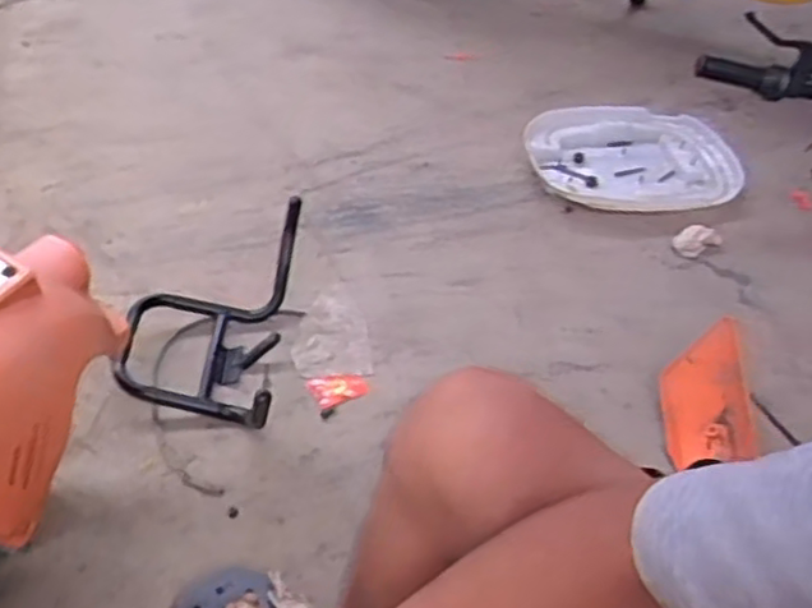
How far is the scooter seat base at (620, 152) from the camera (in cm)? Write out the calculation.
Edges: (528, 159), (739, 159)
Physical size ≈ 37.2 cm
Apparent size = 739 - 528 = 211 px
Focal length ≈ 850 px
Depth = focal length * physical size / apparent size = 850 * 37.2 / 211 = 149.9 cm
